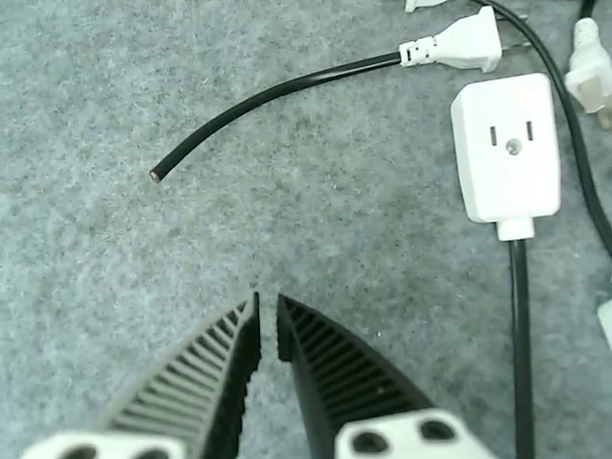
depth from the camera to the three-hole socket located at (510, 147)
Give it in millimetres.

151 mm or so.

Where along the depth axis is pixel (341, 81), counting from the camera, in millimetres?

It's about 195 mm away.

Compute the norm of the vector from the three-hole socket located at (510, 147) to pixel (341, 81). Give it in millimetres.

Just about 80 mm.

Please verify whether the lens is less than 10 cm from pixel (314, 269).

Nope

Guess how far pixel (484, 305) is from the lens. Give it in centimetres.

Maybe 15.9 cm.

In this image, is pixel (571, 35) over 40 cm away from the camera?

Nope

